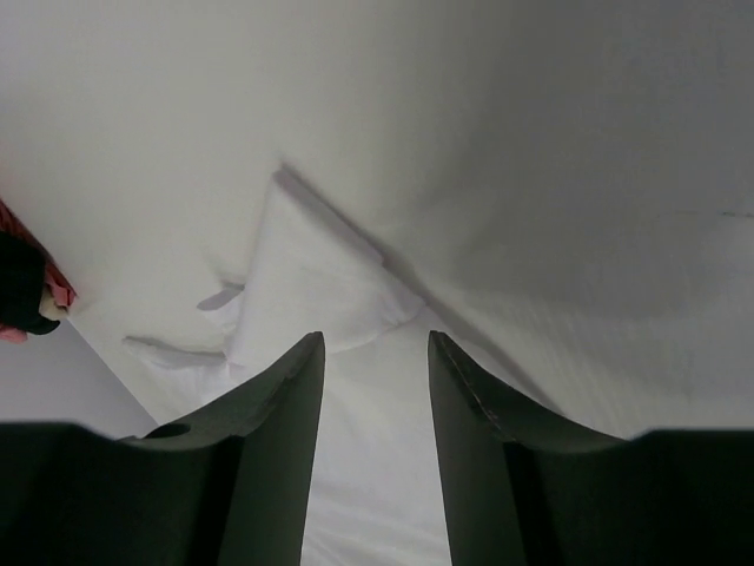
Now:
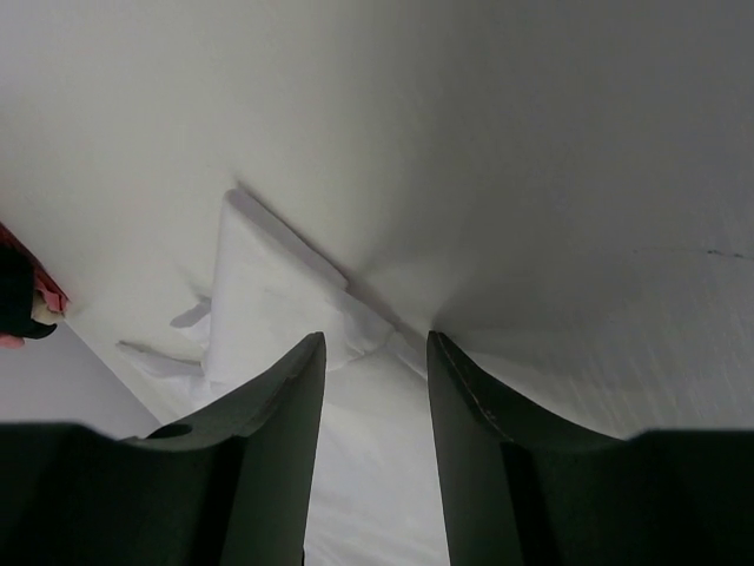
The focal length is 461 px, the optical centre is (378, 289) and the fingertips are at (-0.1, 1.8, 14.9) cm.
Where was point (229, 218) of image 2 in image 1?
[275, 197]
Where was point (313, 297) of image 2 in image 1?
[349, 274]
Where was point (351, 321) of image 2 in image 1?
[386, 293]
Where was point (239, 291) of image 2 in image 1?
[272, 272]
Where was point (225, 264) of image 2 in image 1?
[261, 245]
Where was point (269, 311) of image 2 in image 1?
[303, 289]
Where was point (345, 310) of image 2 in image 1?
[381, 284]
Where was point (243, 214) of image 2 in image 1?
[289, 193]
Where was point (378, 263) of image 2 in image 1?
[413, 240]
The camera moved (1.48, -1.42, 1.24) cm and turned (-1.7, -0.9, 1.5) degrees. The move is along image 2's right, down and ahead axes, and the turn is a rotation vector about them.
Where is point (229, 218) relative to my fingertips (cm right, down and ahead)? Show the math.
Same point in image 1: (275, 197)
Lens distortion: small
With the camera's turn undone = (275, 197) rotated by (1.7, 0.9, -1.5) degrees = (279, 186)
Shift in x = 279 - 229 = 50 px
Pixels from centre = 279 - 378 = -99 px
Depth = (focal length · move right - pixels from centre · move ahead) / shift = (461 · 1.48 - (-99) · 1.24) / 50 = (682.28 - (-122.76)) / 50 = 805.04 / 50 = 16.1 cm
Right of the camera = (x - centre x) · depth / focal length = (229 - 378) · 16.1 / 461 = -5.2 cm
Down from the camera = (y - centre y) · depth / focal length = (218 - 289) · 16.1 / 461 = -2.5 cm
From the fingertips = (right, down, depth) - fingertips = (-5.2, -2.5, 16.1) - (-0.1, 1.8, 14.9) = (-5.1, -4.3, 1.2) cm
Between the fingers? no
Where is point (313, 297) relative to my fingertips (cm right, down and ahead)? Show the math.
Same point in image 1: (349, 274)
Lens distortion: small
With the camera's turn undone = (349, 274) rotated by (1.7, 0.9, -1.5) degrees = (356, 261)
Shift in x = 356 - 313 = 43 px
Pixels from centre = 356 - 378 = -22 px
Depth = (focal length · move right - pixels from centre · move ahead) / shift = (461 · 1.48 - (-22) · 1.24) / 43 = (682.28 - (-27.28)) / 43 = 709.56 / 43 = 16.5 cm
Right of the camera = (x - centre x) · depth / focal length = (313 - 378) · 16.5 / 461 = -2.3 cm
Down from the camera = (y - centre y) · depth / focal length = (297 - 289) · 16.5 / 461 = 0.3 cm
From the fingertips = (right, down, depth) - fingertips = (-2.3, 0.3, 16.5) - (-0.1, 1.8, 14.9) = (-2.2, -1.5, 1.6) cm
Between the fingers? no
